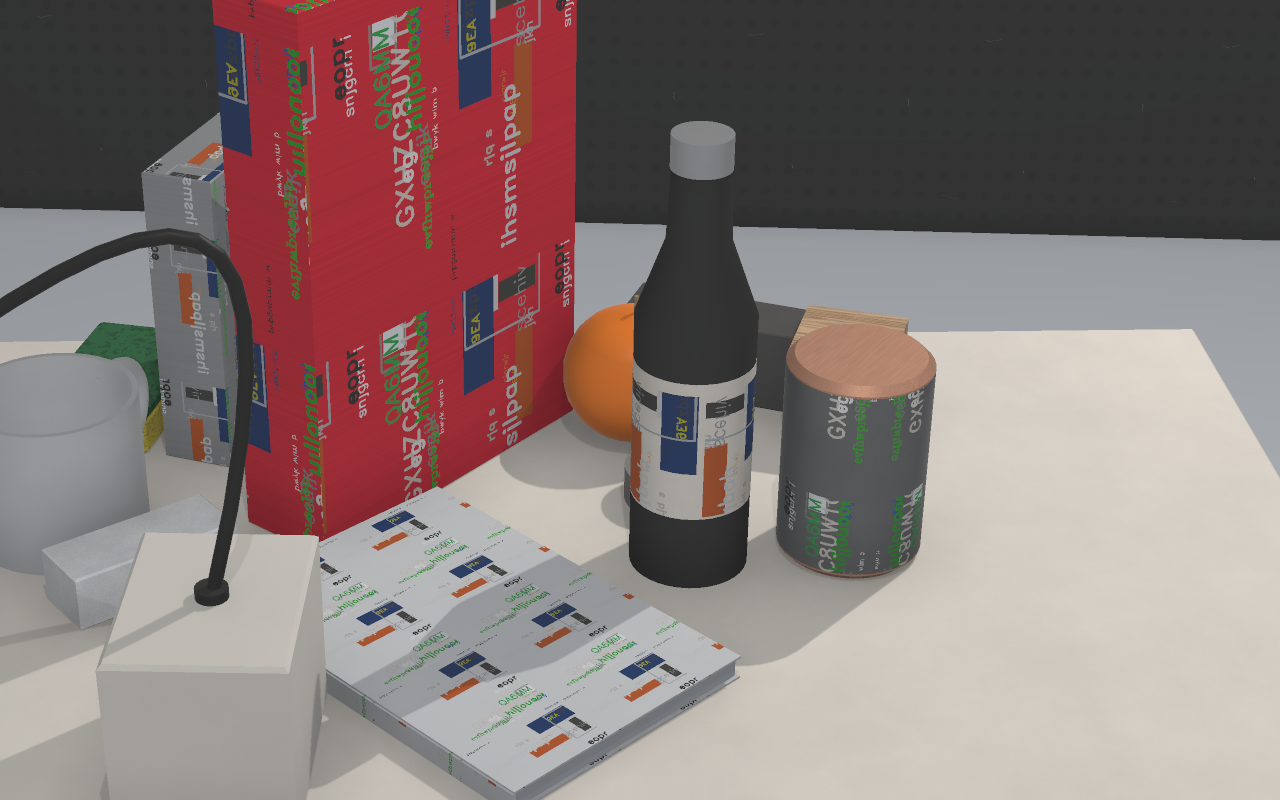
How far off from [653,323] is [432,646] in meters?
0.18

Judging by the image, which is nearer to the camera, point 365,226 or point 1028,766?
point 1028,766

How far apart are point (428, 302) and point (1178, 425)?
1.435 ft

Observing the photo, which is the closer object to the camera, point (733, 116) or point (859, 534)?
point (859, 534)

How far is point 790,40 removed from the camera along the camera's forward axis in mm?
3613

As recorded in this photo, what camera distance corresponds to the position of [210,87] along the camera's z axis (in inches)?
144.31

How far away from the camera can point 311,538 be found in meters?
1.04

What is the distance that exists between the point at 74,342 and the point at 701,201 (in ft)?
1.55

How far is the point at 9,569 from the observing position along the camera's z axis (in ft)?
3.85

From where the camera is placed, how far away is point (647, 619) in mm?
1126

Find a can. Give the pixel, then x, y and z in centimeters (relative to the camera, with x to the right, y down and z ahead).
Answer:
(854, 449), at (10.4, 2.4, 114.3)

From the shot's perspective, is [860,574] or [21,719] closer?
[21,719]

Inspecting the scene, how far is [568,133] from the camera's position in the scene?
4.075 ft

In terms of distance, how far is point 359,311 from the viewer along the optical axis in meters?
1.15

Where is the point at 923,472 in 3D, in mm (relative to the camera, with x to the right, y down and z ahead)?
(141, 36, 1173)

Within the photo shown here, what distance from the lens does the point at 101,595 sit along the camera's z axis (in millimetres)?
1128

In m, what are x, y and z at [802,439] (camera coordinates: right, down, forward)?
(0.080, 0.019, 1.156)

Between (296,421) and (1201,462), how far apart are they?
0.50 meters

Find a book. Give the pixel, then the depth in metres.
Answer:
(499,649), 1.101 metres
